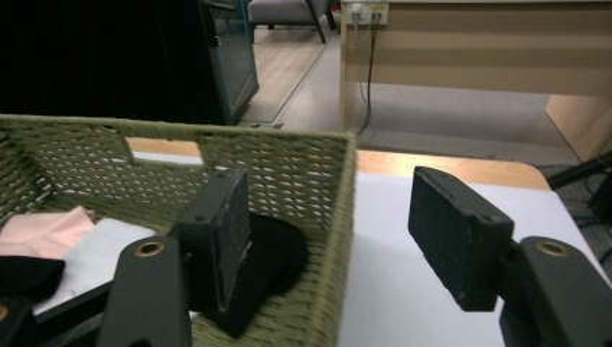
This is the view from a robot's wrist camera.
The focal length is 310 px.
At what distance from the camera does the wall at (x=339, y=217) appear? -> 0.6 feet
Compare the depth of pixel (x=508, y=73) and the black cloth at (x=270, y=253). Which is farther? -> Pixel (x=508, y=73)
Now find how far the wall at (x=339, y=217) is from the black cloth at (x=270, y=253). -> 0.4 feet
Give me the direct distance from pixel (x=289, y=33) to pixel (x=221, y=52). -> 7.1 feet
